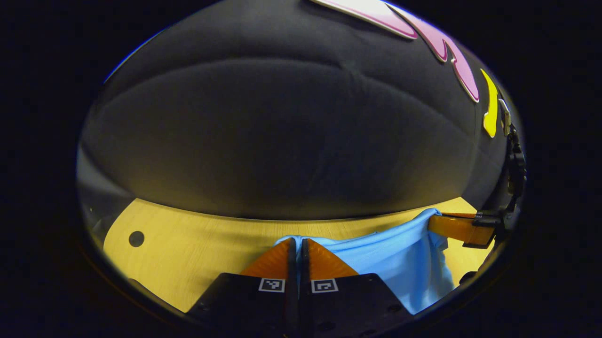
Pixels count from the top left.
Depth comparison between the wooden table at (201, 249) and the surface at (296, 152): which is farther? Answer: the wooden table at (201, 249)
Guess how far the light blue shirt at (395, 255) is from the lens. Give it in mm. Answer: Depth: 167 mm.
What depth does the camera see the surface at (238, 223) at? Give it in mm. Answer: Approximately 240 mm.
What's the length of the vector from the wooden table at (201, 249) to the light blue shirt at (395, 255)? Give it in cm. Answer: Roughly 31.2 cm.
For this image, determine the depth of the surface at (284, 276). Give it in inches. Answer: 3.0 in, roughly.
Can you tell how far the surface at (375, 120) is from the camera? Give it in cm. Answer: Somewhere near 12.7 cm.
